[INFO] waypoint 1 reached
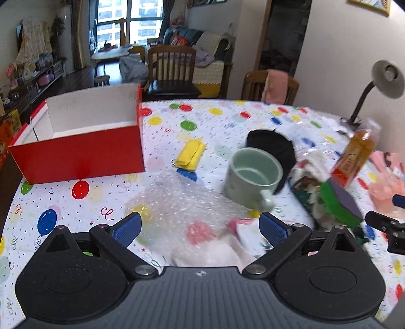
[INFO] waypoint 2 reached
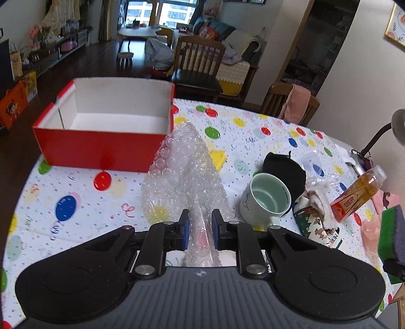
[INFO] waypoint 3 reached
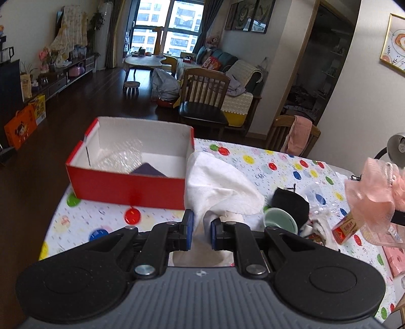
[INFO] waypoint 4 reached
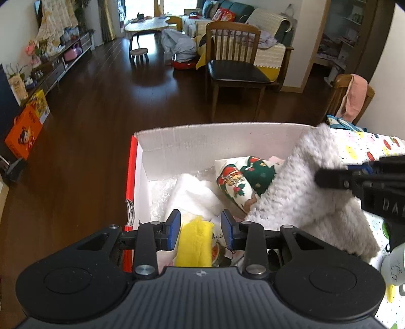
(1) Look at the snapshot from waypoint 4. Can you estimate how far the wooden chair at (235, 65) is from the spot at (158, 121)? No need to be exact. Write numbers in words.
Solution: seven hundred sixty-eight millimetres
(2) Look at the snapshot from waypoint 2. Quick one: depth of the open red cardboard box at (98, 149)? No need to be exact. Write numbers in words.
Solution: three hundred three millimetres
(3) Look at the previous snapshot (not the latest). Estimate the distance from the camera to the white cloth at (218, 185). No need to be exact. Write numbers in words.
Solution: one hundred thirty-seven millimetres
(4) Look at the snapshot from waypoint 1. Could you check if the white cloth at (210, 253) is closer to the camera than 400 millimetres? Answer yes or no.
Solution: yes
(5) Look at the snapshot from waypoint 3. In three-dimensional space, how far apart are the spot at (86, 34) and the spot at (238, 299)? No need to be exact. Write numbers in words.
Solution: four thousand three hundred sixty millimetres
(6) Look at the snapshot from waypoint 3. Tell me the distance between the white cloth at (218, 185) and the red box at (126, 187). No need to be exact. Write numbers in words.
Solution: two hundred seventy-two millimetres
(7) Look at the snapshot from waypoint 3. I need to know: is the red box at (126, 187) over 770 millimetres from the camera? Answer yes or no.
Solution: no
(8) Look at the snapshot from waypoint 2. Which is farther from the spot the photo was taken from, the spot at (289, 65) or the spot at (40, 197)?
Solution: the spot at (289, 65)
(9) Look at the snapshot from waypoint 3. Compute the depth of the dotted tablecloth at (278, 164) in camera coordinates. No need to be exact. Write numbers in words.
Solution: six hundred seventy millimetres
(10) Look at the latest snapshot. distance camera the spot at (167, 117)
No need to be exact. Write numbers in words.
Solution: one thousand five hundred twenty-six millimetres
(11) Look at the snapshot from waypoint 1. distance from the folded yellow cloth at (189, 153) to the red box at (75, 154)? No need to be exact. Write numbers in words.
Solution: two hundred seventeen millimetres
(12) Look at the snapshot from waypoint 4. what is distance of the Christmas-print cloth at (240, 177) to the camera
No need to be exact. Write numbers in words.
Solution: two hundred nineteen millimetres
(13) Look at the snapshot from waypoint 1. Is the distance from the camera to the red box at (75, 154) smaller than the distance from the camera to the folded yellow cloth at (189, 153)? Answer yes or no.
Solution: yes
